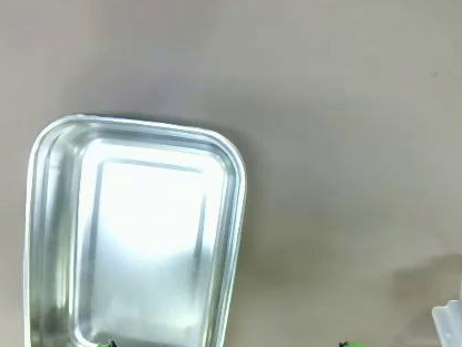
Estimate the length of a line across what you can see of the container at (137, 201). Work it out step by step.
Actual span: about 14.2 cm
Edge pixels: (24, 253), (233, 280)
Apparent span = sqrt((233 - 24)^2 + (280 - 253)^2) = 211 px
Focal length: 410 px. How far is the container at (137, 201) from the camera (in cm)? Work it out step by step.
Depth = focal length * actual span / apparent span = 410 * 14.2 / 211 = 27.6 cm
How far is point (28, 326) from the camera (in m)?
0.269
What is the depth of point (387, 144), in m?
0.244
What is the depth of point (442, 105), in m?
0.231
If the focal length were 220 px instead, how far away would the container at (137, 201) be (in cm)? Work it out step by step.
Depth = focal length * actual span / apparent span = 220 * 14.2 / 211 = 14.8 cm
